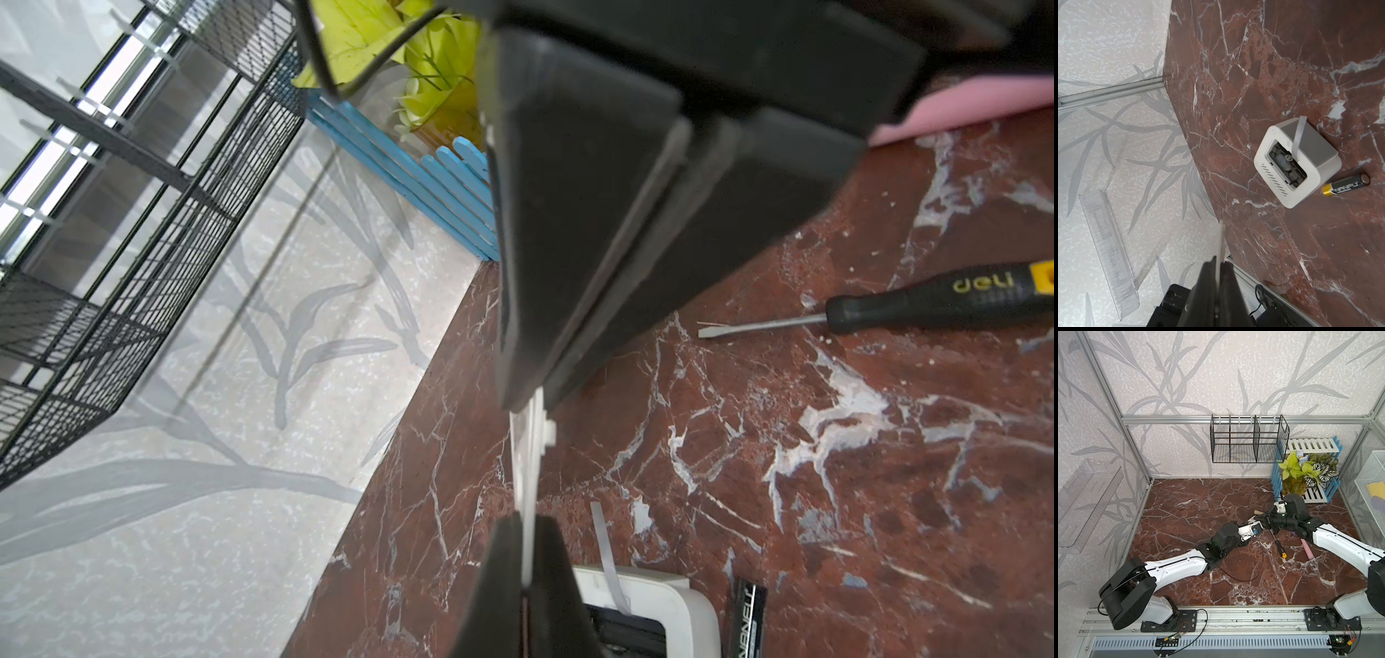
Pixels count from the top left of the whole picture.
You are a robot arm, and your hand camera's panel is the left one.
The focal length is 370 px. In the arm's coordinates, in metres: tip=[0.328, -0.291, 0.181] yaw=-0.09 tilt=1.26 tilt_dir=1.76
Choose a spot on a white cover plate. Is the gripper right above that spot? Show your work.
White cover plate: pixel (530, 472)
Spot straight below the gripper: (732, 591)
Error right in the picture: about 0.012 m (as if seen from straight overhead; perspective puts the point's pixel left of the landing spot)
Error up in the picture: about 0.009 m
Picture right, in the arm's axes = (cos(yaw), sin(yaw)) = (cos(-0.09), sin(-0.09)) = (0.996, -0.090)
Picture up, in the arm's axes = (-sin(yaw), cos(yaw)) = (0.090, 0.996)
Move = error right * picture right + error up * picture up = 0.012 * (0.996, -0.090) + 0.009 * (0.090, 0.996) = (0.013, 0.008) m
Goal = tip + move = (0.328, -0.291) + (0.013, 0.008) = (0.341, -0.283) m
Distance to move = sqrt(0.013^2 + 0.008^2) = 0.015 m
Lined up (within 0.02 m)? 0.015 < 0.02, so yes
